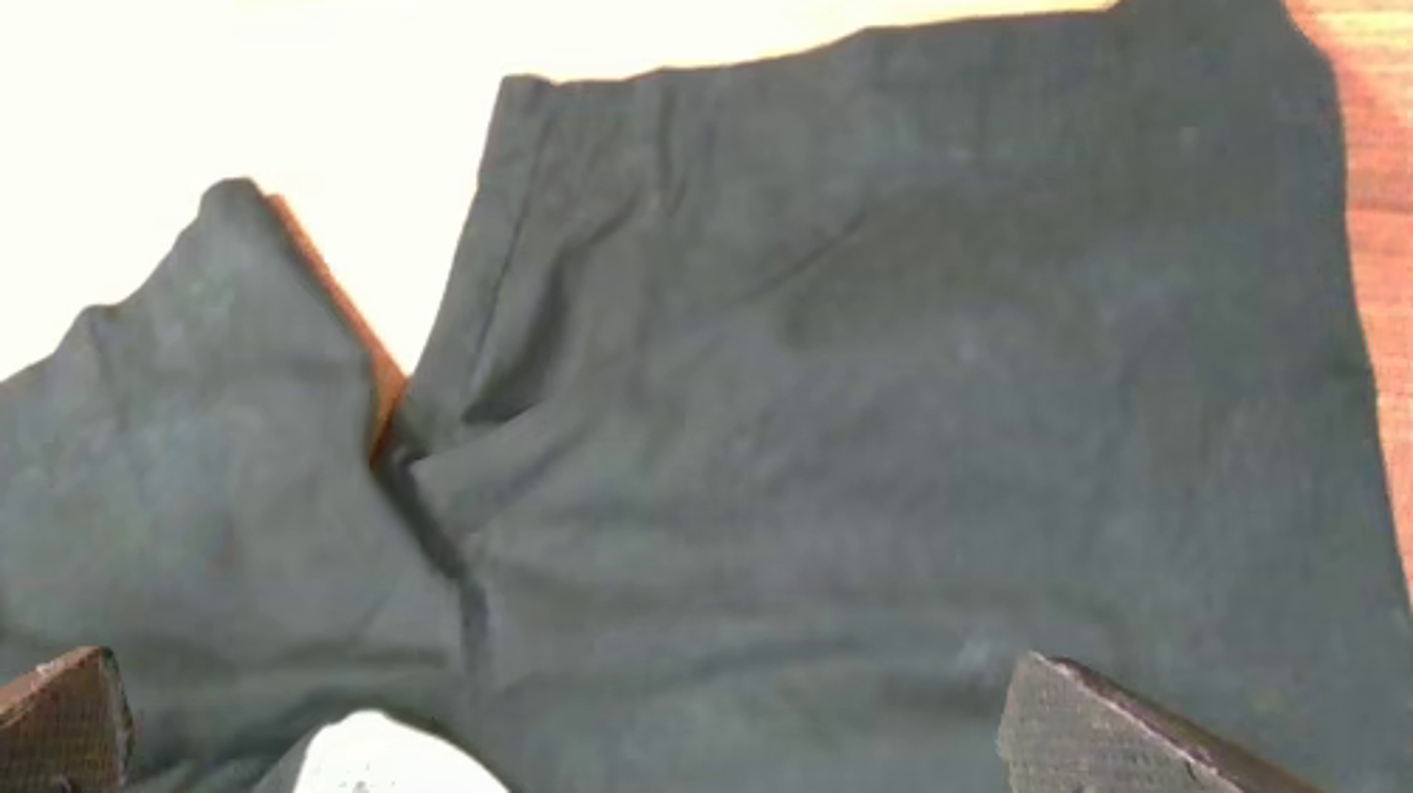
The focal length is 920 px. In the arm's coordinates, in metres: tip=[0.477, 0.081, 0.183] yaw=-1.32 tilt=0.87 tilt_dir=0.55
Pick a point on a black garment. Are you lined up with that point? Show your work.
Black garment: at (887, 407)
Where the gripper would land if lowered vertically: (810, 726)
Error right in the picture ≈ 0.032 m
Error up in the picture ≈ 0.094 m
Picture right, in the arm's axes = (cos(yaw), sin(yaw)) = (cos(-1.32), sin(-1.32)) = (0.248, -0.969)
Picture up, in the arm's axes = (-sin(yaw), cos(yaw)) = (0.969, 0.248)
Move = error right × picture right + error up × picture up = 0.032 × (0.248, -0.969) + 0.094 × (0.969, 0.248) = (0.099, -0.008) m
Goal = tip + move = (0.477, 0.081) + (0.099, -0.008) = (0.576, 0.073) m
Length of the move = √(0.099² + (-0.008)²) = 0.099 m
Lined up (within 0.02 m)? 0.099 ≥ 0.02, so no
